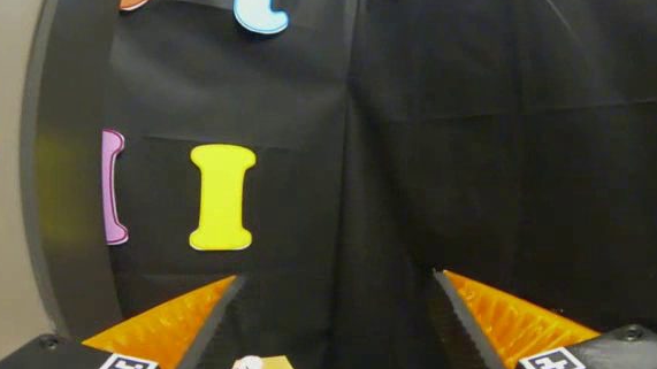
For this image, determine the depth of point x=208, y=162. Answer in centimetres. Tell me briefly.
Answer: In camera coordinates, point x=208, y=162 has a depth of 85 centimetres.
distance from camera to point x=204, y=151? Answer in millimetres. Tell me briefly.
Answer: The distance between the lens and point x=204, y=151 is 842 millimetres.
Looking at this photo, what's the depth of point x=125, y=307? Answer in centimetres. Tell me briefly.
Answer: The depth of point x=125, y=307 is 81 centimetres.
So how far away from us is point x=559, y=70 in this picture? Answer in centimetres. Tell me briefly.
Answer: Point x=559, y=70 appears at a camera distance of 46 centimetres.
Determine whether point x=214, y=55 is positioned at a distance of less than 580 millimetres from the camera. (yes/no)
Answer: No.
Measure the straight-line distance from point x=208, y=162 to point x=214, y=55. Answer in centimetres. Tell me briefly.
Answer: The direct distance between point x=208, y=162 and point x=214, y=55 works out to 30 centimetres.
